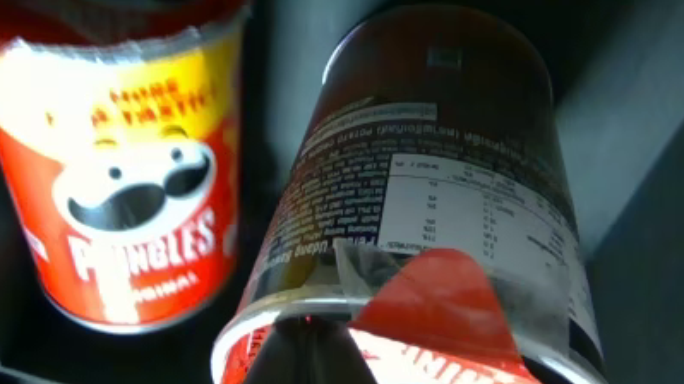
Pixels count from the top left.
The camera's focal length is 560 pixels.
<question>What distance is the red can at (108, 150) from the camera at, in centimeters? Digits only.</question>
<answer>12.1</answer>
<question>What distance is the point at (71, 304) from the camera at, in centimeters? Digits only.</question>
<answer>16.2</answer>
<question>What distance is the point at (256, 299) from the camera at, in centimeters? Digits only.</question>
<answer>9.5</answer>
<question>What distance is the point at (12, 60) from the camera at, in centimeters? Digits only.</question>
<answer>10.2</answer>
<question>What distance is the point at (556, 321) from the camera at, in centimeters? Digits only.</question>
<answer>9.3</answer>
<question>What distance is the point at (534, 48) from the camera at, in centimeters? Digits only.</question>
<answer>15.3</answer>
